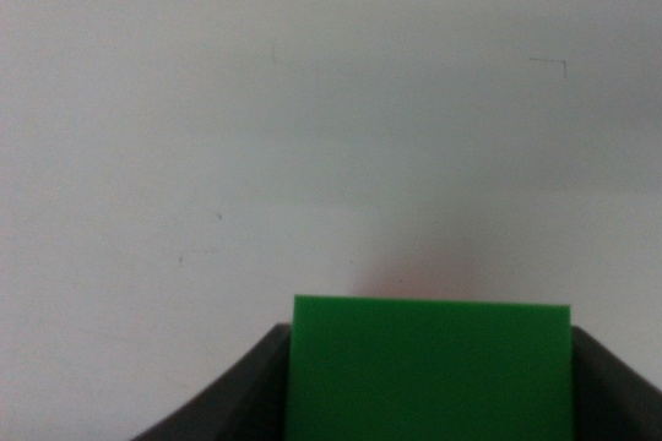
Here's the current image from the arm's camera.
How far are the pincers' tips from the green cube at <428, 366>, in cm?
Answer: Roughly 1.3cm.
